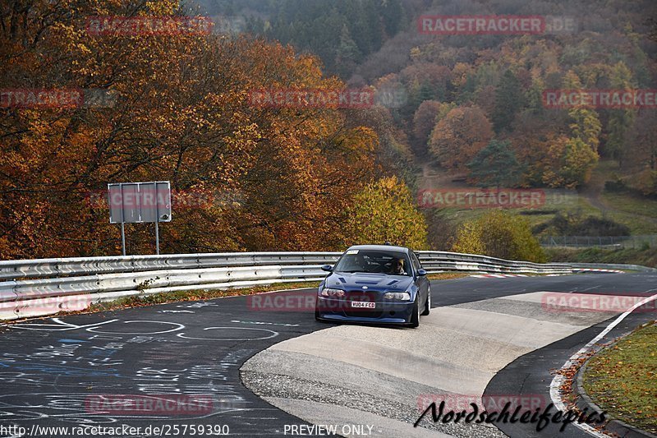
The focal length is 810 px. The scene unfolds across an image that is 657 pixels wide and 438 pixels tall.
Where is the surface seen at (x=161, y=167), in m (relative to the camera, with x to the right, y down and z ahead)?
(-6.26, -1.94, 30.38)

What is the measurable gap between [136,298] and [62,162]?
40.9 ft

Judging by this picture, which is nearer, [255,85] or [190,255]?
[190,255]

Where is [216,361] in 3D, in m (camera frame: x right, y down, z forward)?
(-1.50, 1.90, 10.87)

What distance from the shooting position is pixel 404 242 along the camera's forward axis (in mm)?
61750

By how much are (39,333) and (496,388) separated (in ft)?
23.3

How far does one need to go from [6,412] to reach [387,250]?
1011 cm

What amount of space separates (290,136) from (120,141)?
1213 cm

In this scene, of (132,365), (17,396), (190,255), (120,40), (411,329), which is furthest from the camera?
(120,40)

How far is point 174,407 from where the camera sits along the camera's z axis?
26.3ft

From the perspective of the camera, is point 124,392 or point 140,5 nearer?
point 124,392

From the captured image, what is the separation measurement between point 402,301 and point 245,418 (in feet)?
24.7

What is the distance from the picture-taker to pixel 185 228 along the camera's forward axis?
33688 millimetres

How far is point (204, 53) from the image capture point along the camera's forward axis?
3653 centimetres

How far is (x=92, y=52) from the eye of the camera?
28344 mm

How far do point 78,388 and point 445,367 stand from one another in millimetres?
6101

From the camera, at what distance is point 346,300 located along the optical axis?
581 inches

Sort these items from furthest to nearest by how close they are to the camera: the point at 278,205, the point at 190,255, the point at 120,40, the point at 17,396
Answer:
1. the point at 278,205
2. the point at 120,40
3. the point at 190,255
4. the point at 17,396

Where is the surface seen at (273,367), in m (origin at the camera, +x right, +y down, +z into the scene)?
(-0.71, 1.93, 10.55)

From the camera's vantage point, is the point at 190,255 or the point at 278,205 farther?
the point at 278,205

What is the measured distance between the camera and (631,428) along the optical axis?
319 inches

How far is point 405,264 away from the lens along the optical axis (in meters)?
16.2

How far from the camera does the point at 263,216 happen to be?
41031 mm
